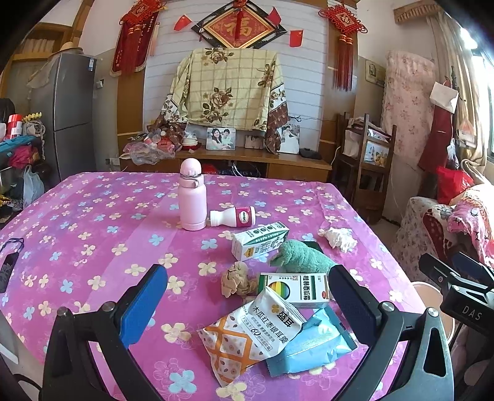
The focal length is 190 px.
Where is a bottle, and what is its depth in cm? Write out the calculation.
Location: (193, 206)
Edges: (178, 194), (206, 193)
Apparent span = √((206 - 178)² + (194 - 193)²) = 28 px
True span ≈ 6.2 cm
Distance from the camera = focal length × true span / apparent span = 190 × 6.2 / 28 = 42.1 cm
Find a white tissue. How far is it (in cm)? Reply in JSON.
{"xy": [338, 237], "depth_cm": 41.3}
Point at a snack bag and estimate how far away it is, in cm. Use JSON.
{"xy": [256, 332], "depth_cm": 19.6}
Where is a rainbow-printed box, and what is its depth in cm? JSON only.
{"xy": [307, 291], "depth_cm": 24.0}
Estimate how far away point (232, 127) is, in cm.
151.5
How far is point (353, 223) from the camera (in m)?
0.527
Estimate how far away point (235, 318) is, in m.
0.215
